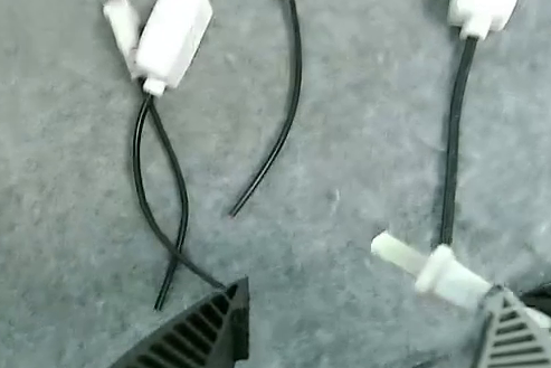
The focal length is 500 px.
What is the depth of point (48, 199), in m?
0.27
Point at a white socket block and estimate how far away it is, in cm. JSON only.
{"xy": [180, 16], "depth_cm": 24.7}
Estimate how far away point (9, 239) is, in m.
0.27
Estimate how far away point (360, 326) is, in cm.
23.6
